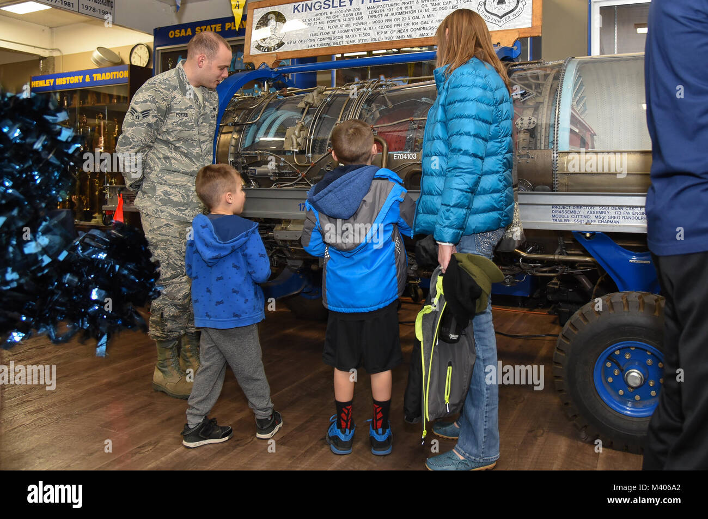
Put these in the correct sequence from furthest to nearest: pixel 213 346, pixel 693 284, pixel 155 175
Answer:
pixel 155 175 > pixel 213 346 > pixel 693 284

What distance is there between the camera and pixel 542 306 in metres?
5.79

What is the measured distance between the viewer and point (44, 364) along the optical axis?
4.31 metres

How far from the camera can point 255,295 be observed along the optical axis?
3.00 metres

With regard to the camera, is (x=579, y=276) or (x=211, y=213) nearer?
(x=211, y=213)

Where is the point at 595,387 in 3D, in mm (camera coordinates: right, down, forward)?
(1231, 653, 2930)

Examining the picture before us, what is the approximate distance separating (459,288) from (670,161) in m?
0.92

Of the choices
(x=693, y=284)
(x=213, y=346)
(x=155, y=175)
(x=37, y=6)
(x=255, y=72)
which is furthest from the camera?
(x=37, y=6)

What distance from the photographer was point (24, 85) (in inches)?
82.4

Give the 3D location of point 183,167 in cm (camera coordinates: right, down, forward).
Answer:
(-108, -58, 364)

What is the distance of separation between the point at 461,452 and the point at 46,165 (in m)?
2.11

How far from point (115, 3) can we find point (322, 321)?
668 centimetres

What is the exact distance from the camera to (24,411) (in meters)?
3.43

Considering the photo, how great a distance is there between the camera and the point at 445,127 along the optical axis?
2.52m

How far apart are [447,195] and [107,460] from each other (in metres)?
2.07

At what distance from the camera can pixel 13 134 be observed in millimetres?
2002

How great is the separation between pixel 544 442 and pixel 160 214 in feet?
8.46

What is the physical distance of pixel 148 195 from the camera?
11.7 ft

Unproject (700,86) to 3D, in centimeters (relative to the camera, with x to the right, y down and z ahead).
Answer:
(97, -49, 162)

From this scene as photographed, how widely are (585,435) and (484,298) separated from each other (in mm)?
1177

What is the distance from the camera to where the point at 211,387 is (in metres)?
2.99

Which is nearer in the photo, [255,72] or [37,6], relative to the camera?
[255,72]
